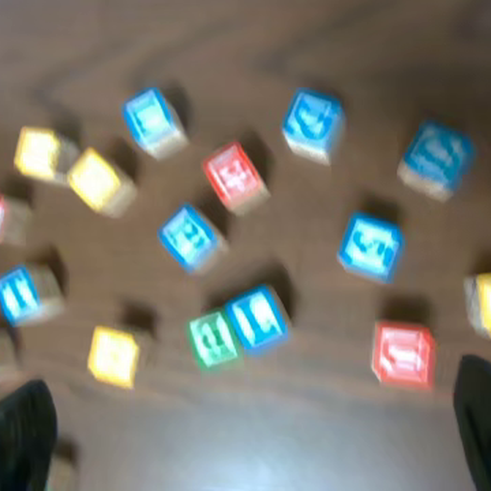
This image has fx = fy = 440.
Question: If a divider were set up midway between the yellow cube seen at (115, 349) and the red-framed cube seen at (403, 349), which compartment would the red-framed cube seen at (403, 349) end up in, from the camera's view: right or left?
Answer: right

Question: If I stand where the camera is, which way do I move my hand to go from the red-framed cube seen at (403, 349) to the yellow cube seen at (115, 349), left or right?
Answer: left

